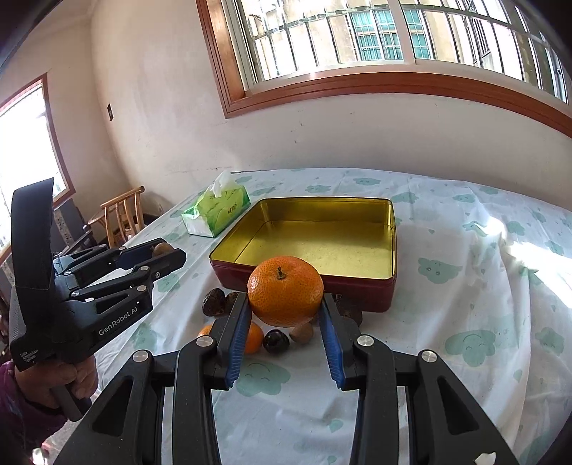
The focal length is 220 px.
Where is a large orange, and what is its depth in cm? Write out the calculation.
Position in the image: (285, 286)
Edge pixels: (247, 291), (323, 291)
Size in pixels = 323 − 247 = 76 px
Actual size ≈ 3.9 cm
Depth = focal length × actual size ÷ size in pixels = 220 × 3.9 ÷ 76 = 11.3 cm
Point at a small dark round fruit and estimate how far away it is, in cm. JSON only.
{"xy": [277, 343], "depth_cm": 20.0}
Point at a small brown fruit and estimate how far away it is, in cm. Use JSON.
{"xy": [302, 333], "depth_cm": 20.4}
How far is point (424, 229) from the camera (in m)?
0.31
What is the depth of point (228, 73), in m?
0.72
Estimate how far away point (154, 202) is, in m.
1.92
